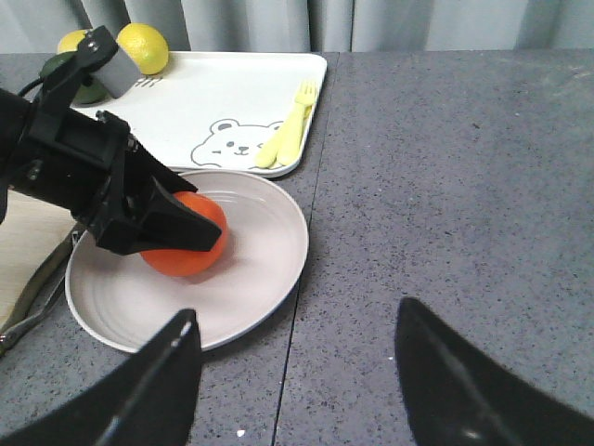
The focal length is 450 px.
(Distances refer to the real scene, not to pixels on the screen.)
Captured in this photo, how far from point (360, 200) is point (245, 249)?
4.72 inches

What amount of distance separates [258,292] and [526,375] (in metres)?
0.195

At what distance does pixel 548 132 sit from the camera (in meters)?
0.481

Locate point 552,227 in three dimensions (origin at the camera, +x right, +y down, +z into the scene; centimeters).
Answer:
(21.2, 1.2, 38.4)

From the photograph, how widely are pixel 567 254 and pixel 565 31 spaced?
1.271 feet

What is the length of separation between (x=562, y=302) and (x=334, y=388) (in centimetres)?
17.7

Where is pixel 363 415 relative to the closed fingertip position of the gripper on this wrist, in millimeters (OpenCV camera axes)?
(39, 95, 170)

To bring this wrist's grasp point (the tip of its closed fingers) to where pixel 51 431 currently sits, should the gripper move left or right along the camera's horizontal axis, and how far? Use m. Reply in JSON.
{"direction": "left", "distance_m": 0.036}

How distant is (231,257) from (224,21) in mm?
428

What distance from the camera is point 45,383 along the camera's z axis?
1.070 feet

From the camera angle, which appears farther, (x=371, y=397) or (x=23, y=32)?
(x=23, y=32)

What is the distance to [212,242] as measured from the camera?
33.7cm

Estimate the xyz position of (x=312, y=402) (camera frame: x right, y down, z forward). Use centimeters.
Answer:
(0.8, 12.3, 29.6)

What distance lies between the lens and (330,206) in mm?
430

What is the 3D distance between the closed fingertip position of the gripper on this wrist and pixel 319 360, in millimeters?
213

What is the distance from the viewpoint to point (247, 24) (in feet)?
2.195

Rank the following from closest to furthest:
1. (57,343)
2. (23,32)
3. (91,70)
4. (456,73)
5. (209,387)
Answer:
(91,70) < (209,387) < (57,343) < (456,73) < (23,32)

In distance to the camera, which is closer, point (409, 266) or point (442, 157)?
point (409, 266)

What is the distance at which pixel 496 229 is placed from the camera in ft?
1.278

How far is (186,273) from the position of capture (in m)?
0.353

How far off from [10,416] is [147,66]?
466mm

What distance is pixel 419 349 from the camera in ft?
0.353

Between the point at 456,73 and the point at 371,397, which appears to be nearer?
the point at 371,397

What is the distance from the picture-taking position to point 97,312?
0.354 m

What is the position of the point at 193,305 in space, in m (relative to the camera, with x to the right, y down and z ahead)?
(-0.084, 0.073, 0.360)

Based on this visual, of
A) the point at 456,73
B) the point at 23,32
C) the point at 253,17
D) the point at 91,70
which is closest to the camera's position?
the point at 91,70

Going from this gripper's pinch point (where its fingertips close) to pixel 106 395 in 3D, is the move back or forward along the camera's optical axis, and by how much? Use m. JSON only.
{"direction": "back", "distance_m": 0.041}
